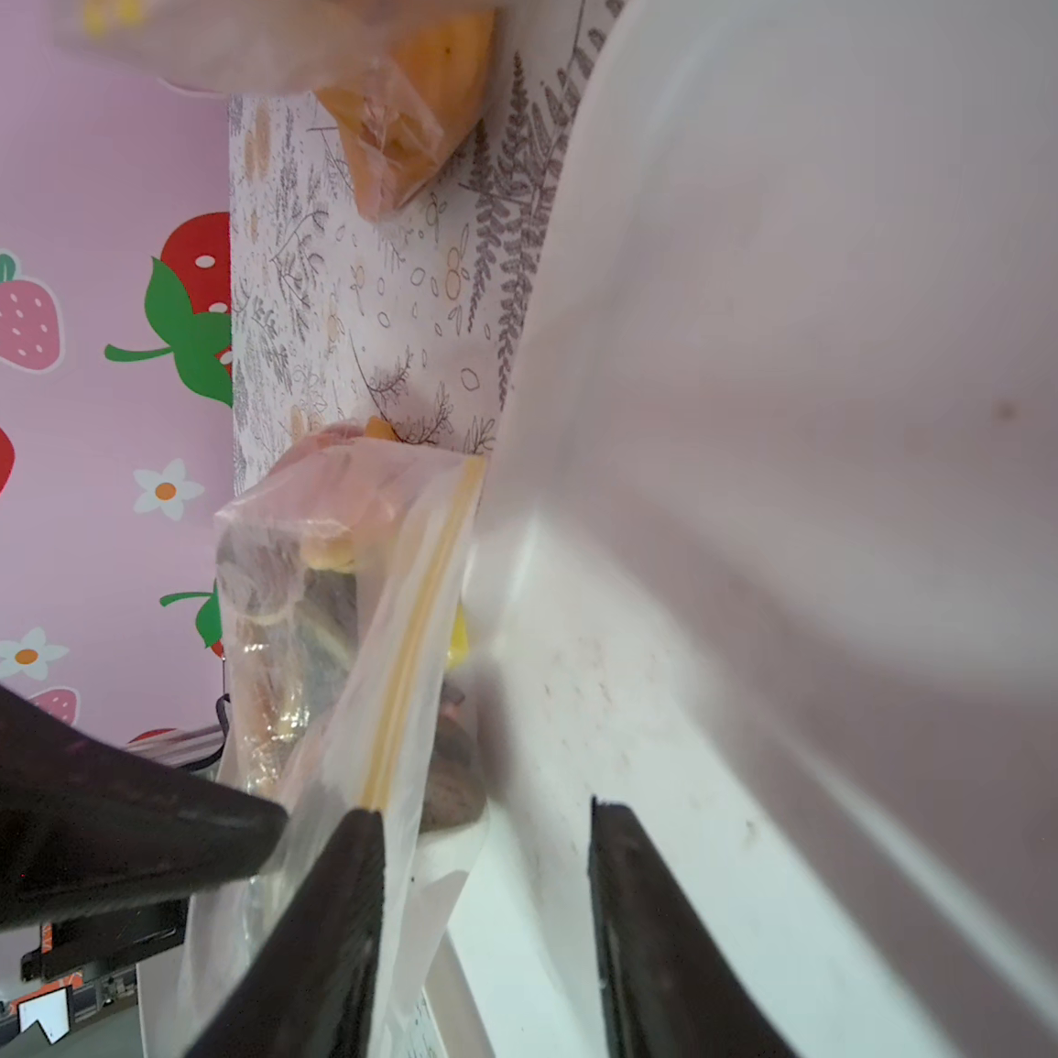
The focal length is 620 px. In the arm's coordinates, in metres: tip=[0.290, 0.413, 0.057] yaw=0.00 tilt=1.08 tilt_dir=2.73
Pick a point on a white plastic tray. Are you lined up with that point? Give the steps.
White plastic tray: at (924, 571)
Spot straight below the gripper: (669, 778)
Gap right in the image ≈ 0.040 m
Gap up in the image ≈ 0.044 m
Image right, in the arm's axes = (cos(yaw), sin(yaw)) = (cos(0.00), sin(0.00)) = (1.000, 0.000)
Image up, in the arm's axes = (-sin(yaw), cos(yaw)) = (0.000, 1.000)
Move = gap right · image right + gap up · image up = 0.040 · (1.000, 0.000) + 0.044 · (0.000, 1.000) = (0.040, 0.044) m
Goal = tip + move = (0.290, 0.413) + (0.040, 0.044) = (0.330, 0.457) m
Distance to move = √(0.040² + 0.044²) = 0.059 m
Lined up (within 0.02 m)? 0.059 ≥ 0.02, so no
